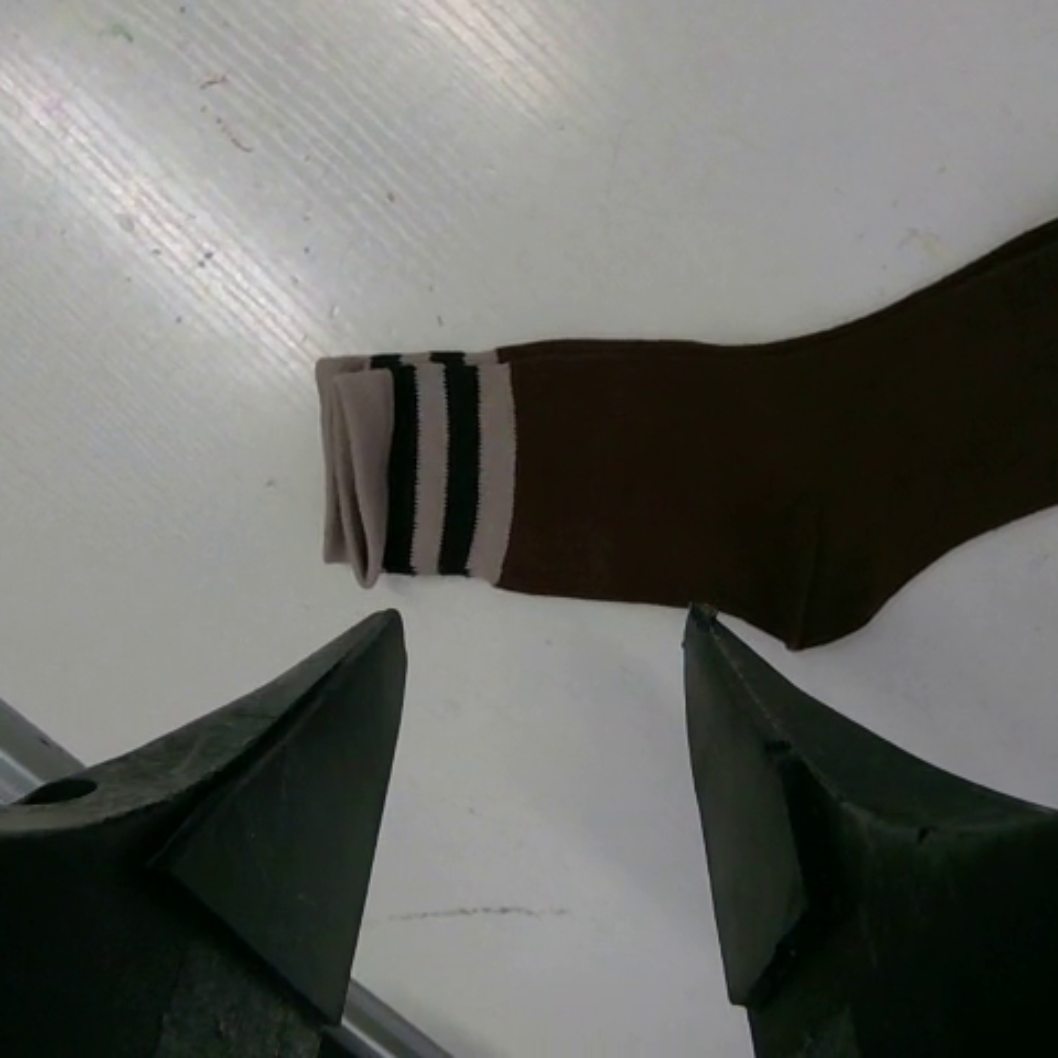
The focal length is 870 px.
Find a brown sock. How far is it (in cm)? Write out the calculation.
Position in the image: (776, 490)
Endpoints: (798, 339), (854, 627)
Apparent span = sqrt((854 - 798)^2 + (627 - 339)^2) = 293 px
Physical span ≈ 9.6 cm
Distance from the camera = focal length * physical span / apparent span = 870 * 9.6 / 293 = 28.5 cm
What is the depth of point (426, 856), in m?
0.328
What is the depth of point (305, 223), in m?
0.271
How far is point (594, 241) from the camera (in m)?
0.268
